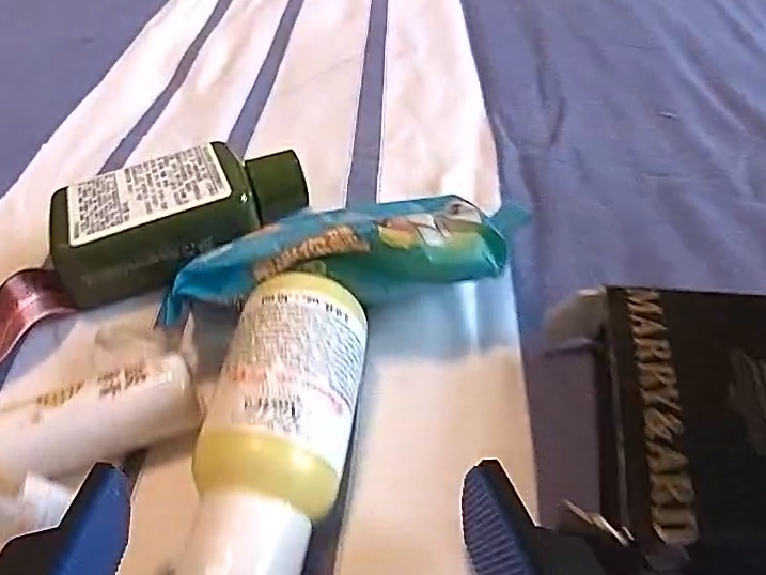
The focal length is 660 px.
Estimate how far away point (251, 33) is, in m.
0.353
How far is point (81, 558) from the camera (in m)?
0.087
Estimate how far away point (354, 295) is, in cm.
16.1
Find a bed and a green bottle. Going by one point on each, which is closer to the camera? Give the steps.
Bed: pixel (667, 60), depth ≈ 27.4 cm
Green bottle: pixel (165, 226), depth ≈ 19.1 cm
Depths: 19.1 < 27.4
Answer: green bottle
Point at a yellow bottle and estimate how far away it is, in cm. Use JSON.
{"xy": [277, 424], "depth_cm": 12.9}
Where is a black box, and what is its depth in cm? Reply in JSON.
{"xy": [757, 424], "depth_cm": 11.1}
